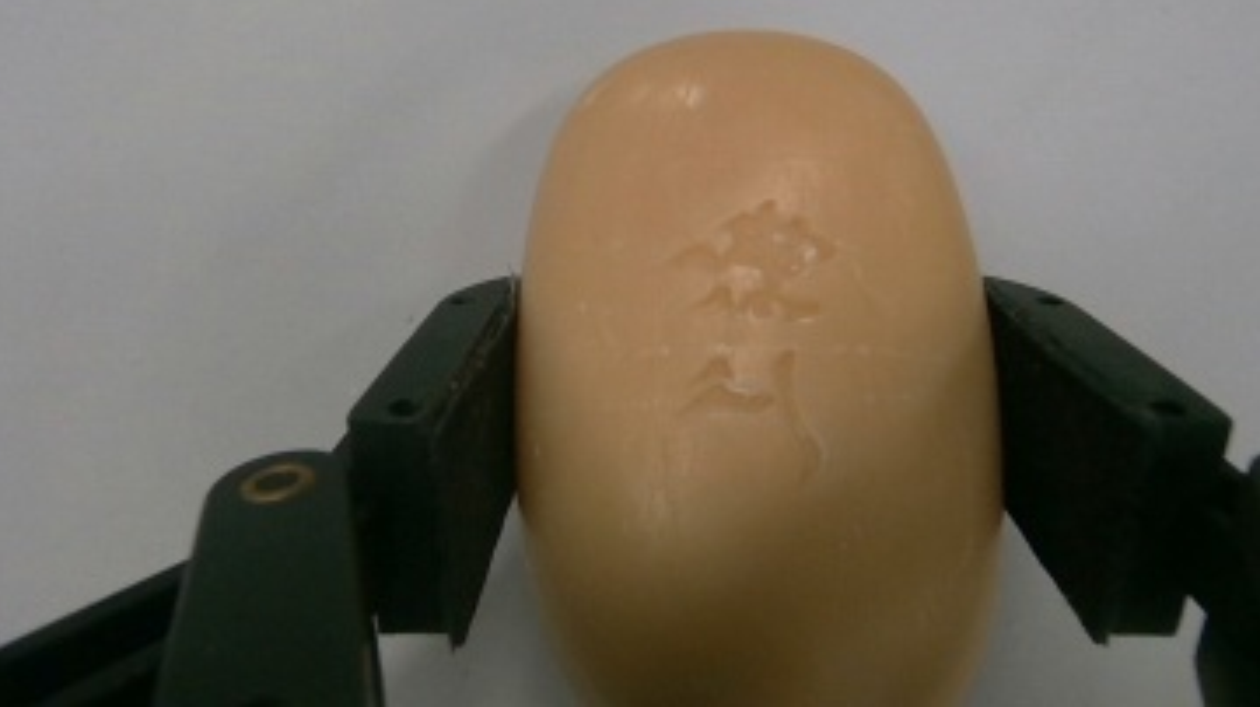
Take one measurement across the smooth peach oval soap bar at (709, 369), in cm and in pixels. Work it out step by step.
Actual span ≈ 5.2 cm
Opposite edges: (519, 369), (992, 369)
Span in the image = 992 − 519 = 473 px
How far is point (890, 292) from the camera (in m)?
0.079
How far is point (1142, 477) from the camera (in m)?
0.065
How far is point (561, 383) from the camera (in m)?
0.079
